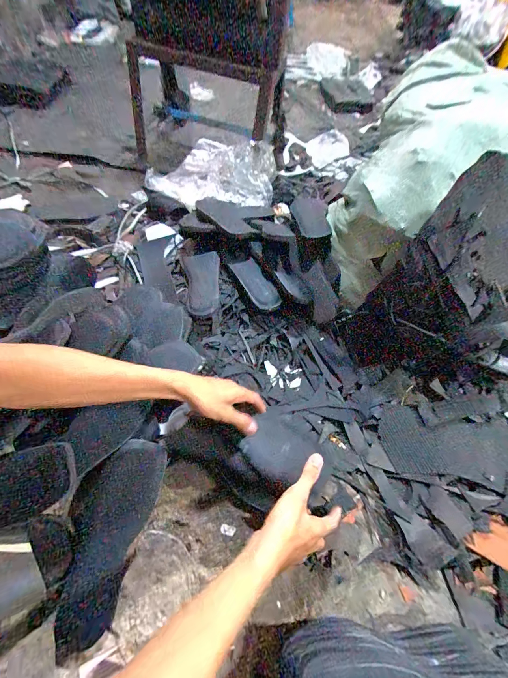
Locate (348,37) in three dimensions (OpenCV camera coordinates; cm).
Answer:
(58.2, -185.9, 183.4)

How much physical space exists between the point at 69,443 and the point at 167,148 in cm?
119.1

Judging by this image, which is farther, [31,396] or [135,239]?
[135,239]

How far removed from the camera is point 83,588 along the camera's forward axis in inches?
16.54

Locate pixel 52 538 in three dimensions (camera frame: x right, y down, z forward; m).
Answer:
(-0.292, 0.288, 0.430)

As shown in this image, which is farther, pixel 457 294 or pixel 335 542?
pixel 457 294

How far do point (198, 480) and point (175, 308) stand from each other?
1.107 ft

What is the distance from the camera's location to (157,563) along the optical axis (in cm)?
44.0

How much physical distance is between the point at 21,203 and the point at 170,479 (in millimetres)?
960

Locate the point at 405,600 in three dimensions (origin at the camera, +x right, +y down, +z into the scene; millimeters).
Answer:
(216, 371, 423)

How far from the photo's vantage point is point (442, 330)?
535mm

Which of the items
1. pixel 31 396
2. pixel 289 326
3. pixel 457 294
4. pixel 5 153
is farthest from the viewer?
pixel 5 153

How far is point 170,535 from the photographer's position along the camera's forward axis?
45.4cm

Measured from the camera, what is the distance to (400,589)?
0.430 m

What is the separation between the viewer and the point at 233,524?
459 mm

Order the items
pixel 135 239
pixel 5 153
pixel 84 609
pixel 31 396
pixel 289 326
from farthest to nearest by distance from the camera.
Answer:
pixel 5 153 > pixel 135 239 > pixel 289 326 > pixel 84 609 > pixel 31 396

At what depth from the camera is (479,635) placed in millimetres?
400

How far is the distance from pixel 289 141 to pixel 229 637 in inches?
52.25

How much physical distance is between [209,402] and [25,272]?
0.466 m

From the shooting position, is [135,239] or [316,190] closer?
[135,239]

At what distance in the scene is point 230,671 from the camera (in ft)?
1.253

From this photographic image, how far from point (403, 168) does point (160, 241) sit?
0.582m

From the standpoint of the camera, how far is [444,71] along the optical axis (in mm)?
633
